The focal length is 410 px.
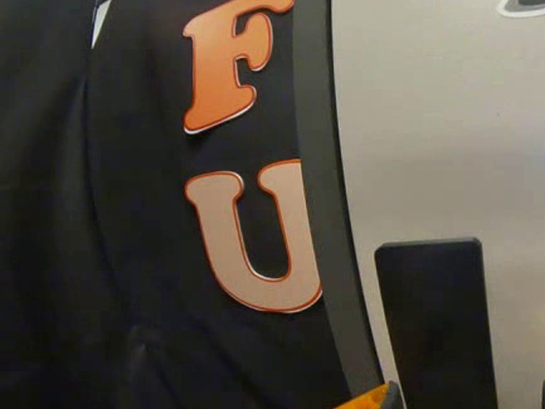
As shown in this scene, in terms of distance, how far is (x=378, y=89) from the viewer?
133 mm

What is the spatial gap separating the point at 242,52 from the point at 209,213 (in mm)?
349

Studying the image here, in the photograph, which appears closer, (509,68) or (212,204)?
(509,68)

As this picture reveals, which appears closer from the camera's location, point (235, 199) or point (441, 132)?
point (441, 132)

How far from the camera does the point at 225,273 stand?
2.587ft

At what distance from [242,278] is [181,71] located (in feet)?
1.653

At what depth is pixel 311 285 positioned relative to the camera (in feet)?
2.269

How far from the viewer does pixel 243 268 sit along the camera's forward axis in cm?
76.5

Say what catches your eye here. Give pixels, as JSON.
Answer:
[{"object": "black handle", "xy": [444, 370]}]

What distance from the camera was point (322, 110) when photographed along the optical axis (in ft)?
0.479

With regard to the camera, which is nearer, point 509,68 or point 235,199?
point 509,68

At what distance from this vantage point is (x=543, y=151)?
0.106m

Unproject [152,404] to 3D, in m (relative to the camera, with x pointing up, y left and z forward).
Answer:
(-0.509, 0.352, 0.863)

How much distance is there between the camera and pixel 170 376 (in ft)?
2.870

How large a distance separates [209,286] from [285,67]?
485mm

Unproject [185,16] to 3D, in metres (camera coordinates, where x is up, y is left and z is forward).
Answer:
(0.476, 0.257, 0.869)

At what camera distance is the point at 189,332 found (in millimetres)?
852

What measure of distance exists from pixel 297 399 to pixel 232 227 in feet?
1.286
